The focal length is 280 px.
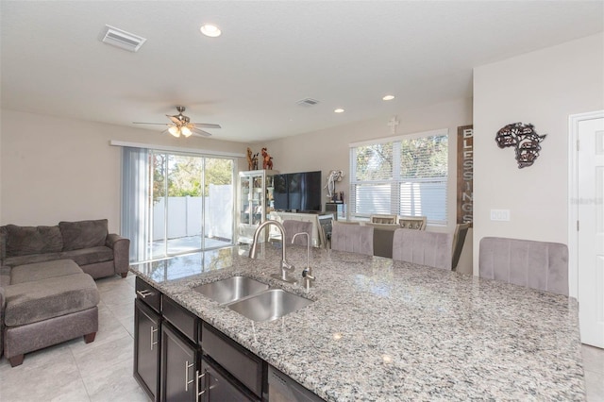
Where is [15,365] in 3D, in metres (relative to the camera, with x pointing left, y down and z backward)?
(2.34, 1.34, -2.32)

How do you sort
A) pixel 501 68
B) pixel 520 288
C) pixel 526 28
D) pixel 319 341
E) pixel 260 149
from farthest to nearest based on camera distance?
pixel 260 149
pixel 501 68
pixel 526 28
pixel 520 288
pixel 319 341

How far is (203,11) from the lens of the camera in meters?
2.04

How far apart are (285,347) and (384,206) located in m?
4.21

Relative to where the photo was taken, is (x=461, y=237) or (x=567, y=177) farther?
(x=461, y=237)

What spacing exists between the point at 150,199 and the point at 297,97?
3.82 metres

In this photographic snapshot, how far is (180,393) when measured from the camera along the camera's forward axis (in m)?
1.44

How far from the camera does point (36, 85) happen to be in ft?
11.1

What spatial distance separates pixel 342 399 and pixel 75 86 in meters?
4.35

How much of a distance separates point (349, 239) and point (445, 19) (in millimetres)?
1917

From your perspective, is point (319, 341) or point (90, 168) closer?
point (319, 341)

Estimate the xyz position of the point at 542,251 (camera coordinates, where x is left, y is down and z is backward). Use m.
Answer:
(-1.40, 0.29, -1.66)

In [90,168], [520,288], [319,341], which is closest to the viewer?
[319,341]

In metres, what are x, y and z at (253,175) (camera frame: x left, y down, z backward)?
(1.16, -0.62, -6.80)

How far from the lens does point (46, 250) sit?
424 centimetres

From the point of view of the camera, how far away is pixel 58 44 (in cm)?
248

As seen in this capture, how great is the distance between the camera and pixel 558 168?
8.64 ft

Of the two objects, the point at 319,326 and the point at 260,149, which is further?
the point at 260,149

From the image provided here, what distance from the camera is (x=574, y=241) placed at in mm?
2588

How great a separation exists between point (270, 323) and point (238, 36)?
227 centimetres

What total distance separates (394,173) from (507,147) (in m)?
1.96

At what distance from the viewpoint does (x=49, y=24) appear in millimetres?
2191

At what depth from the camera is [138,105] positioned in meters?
4.13
